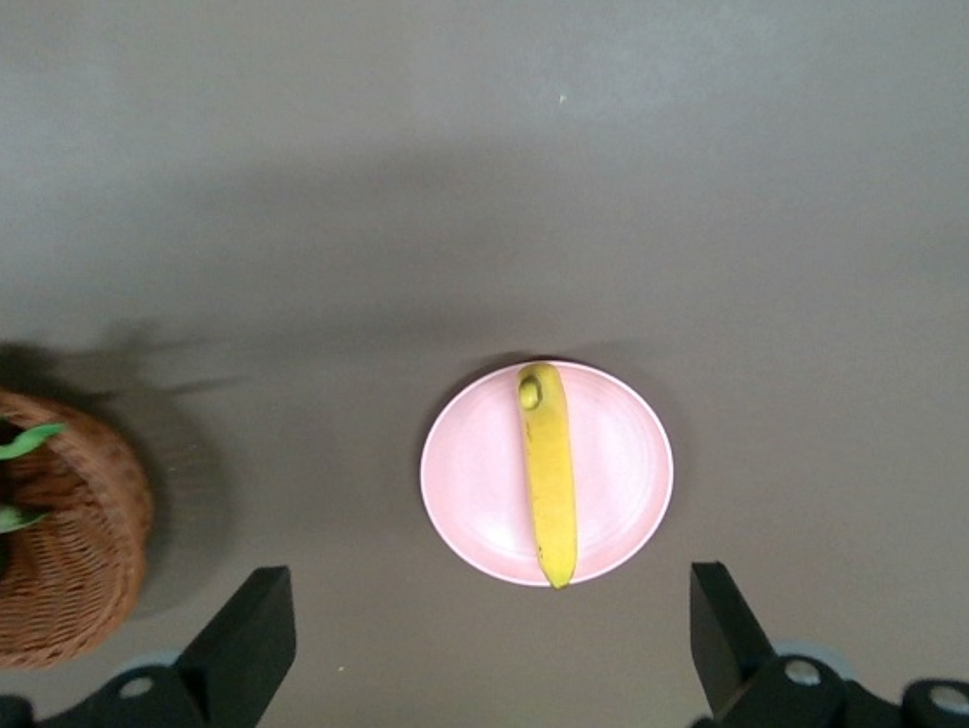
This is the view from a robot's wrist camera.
In camera coordinates, the long curved yellow banana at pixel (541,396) has a depth of 492 mm.
The pink plate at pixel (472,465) is positioned to the gripper's left.
Relative to the gripper, the long curved yellow banana is on the right.
The forward distance from the fingertips along the tool axis to the pink plate is 373 mm.
